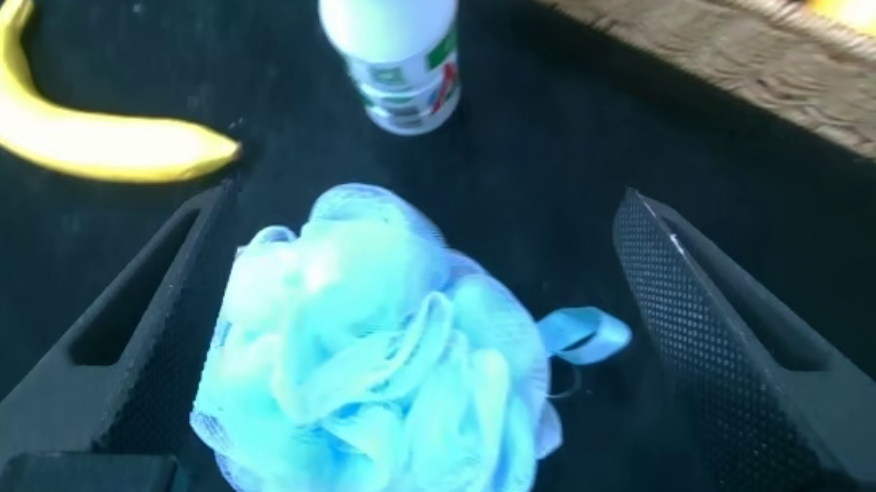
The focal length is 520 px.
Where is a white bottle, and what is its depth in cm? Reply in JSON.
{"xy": [389, 0], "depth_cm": 16.7}
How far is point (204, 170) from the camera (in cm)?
28.4
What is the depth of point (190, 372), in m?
0.108
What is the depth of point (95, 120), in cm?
28.1
